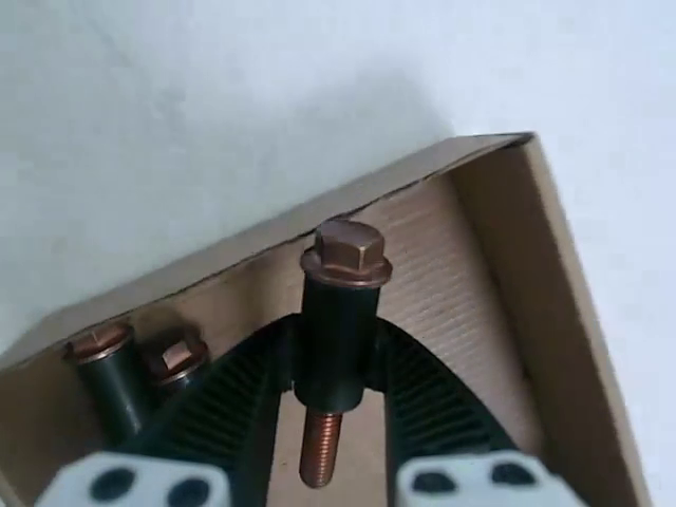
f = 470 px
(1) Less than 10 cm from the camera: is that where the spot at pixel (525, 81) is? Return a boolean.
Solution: false
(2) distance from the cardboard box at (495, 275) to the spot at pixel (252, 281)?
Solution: 9.4 cm
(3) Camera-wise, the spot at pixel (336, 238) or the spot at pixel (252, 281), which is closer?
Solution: the spot at pixel (336, 238)
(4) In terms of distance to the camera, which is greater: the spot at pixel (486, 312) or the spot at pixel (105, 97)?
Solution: the spot at pixel (486, 312)
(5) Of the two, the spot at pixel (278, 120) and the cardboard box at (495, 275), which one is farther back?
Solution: the cardboard box at (495, 275)
